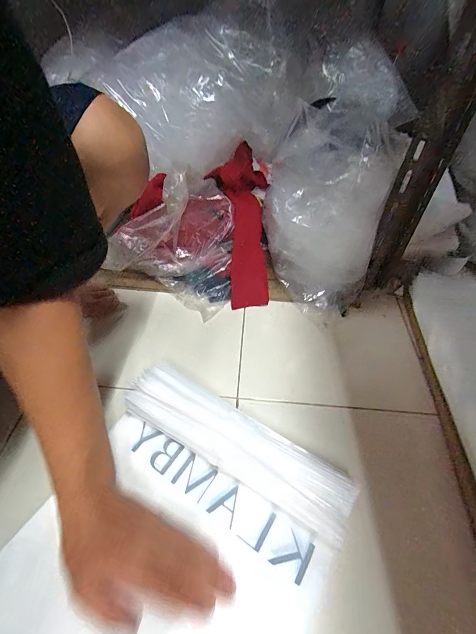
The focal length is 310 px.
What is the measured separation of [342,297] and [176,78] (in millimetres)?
492

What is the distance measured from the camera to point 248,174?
0.671 m

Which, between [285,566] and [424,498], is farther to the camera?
[424,498]

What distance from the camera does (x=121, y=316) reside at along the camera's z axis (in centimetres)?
58.5

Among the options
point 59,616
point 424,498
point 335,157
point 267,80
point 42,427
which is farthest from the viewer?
point 267,80

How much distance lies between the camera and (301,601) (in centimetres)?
31.6

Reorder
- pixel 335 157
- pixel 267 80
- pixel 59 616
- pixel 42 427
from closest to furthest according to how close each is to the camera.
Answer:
pixel 42 427
pixel 59 616
pixel 335 157
pixel 267 80

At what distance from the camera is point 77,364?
29.6 centimetres

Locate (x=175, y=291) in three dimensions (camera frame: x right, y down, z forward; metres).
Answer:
(-0.120, -0.050, 0.605)

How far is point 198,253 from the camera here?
60.8 centimetres

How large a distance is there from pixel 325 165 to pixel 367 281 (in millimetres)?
248

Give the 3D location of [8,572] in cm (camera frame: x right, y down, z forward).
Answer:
(-25.1, 27.9, 34.0)

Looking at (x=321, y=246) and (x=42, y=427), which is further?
(x=321, y=246)

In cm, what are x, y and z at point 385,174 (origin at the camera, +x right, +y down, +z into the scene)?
(21.4, -20.7, 45.2)

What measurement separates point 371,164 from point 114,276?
0.496 m

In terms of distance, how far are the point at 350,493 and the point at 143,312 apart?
1.433ft

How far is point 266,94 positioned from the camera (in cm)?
61.9

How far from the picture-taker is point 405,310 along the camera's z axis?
0.585 metres

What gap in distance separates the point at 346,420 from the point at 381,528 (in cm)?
13.3

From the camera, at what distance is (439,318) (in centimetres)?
53.5

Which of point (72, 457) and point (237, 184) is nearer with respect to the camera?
point (72, 457)

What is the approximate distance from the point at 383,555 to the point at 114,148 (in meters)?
0.524

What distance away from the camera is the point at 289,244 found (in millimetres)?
559
